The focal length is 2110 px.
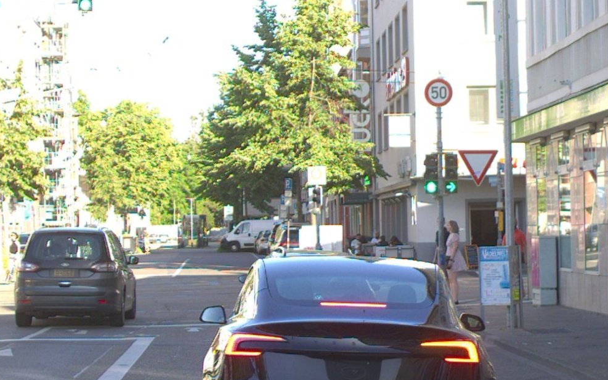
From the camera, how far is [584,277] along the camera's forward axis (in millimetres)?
40042

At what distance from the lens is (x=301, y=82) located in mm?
76726

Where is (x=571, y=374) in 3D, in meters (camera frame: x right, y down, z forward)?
(2.99, 2.06, 23.54)

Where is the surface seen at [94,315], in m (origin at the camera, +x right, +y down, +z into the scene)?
(-3.51, 2.09, 35.34)

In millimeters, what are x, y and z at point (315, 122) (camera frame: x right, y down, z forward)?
(431, -2430, 76552)

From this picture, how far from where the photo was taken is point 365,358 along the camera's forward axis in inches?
479

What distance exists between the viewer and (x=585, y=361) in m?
24.7

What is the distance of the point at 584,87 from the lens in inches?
1517

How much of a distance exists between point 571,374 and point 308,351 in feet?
38.1

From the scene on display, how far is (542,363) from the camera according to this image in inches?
1021

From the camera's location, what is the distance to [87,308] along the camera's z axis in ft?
115

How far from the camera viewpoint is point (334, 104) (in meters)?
76.7

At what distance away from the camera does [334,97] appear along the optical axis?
252 feet

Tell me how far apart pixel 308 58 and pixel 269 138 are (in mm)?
3428
